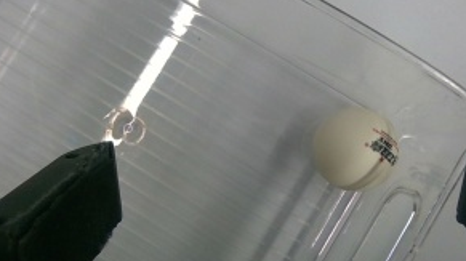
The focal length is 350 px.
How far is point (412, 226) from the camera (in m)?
0.20
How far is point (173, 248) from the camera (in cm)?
19.4
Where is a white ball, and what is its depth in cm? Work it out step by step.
Location: (354, 149)
Opposite edges: (316, 164), (393, 132)
Span in pixels = sqrt((393 - 316)^2 + (164 - 132)^2) = 83 px
True span ≈ 3.8 cm
Distance from the camera = focal length * true span / span in pixels = 350 * 3.8 / 83 = 16.0 cm
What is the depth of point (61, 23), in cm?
19.7
